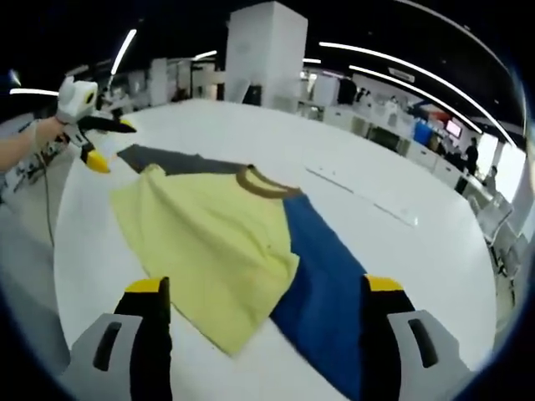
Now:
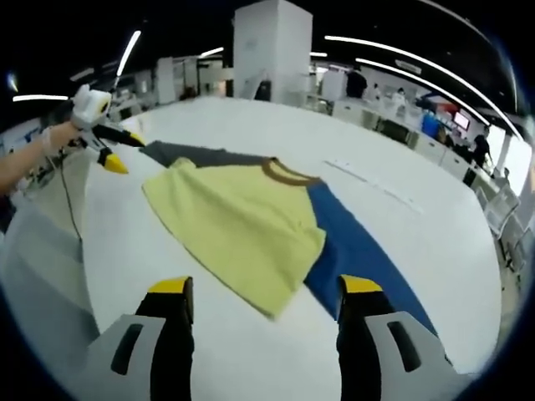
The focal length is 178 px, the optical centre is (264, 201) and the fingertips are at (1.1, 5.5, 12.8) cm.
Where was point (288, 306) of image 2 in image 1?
[250, 344]
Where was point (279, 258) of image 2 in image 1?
[243, 286]
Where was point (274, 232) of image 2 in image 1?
[240, 254]
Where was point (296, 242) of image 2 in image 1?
[264, 267]
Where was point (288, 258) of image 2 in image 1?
[254, 286]
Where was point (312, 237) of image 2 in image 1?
[283, 262]
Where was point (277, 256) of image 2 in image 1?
[242, 284]
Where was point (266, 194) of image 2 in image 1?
[236, 208]
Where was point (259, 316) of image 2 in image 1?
[217, 352]
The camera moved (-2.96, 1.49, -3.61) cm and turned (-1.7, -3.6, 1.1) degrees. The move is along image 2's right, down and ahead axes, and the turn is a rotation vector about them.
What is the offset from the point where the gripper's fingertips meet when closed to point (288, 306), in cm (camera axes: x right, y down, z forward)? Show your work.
In image 1: (250, 344)
Lens distortion: too large to triangulate
Depth by eye: about 16.9 cm
Right of the camera: about 2.7 cm
Down from the camera: about 11.6 cm
From the fingertips = (right, down, depth) - fingertips = (2.7, 11.6, 16.9) - (1.1, 5.5, 12.8) = (1.6, 6.1, 4.1) cm
Between the fingers? no
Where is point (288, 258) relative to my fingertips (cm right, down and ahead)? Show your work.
In image 1: (254, 286)
Lens distortion: too large to triangulate
Depth by eye: about 20.6 cm
Right of the camera: about 3.0 cm
Down from the camera: about 6.9 cm
From the fingertips = (right, down, depth) - fingertips = (3.0, 6.9, 20.6) - (1.1, 5.5, 12.8) = (1.9, 1.4, 7.8) cm
Between the fingers? no
